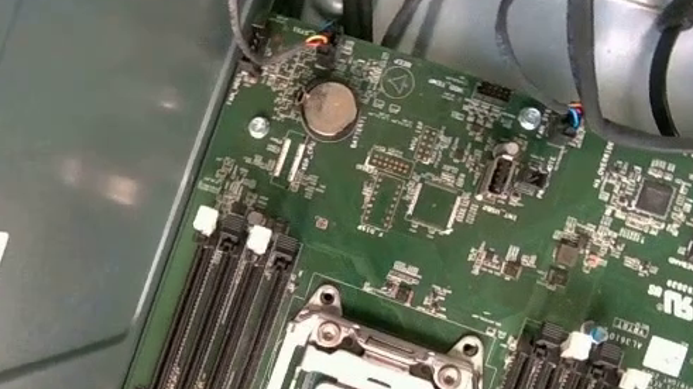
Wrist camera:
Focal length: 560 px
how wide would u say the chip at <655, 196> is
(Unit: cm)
~1.3 centimeters.

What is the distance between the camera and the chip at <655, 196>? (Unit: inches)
~7.9 inches.

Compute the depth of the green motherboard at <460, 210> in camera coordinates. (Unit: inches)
~8.1 inches.

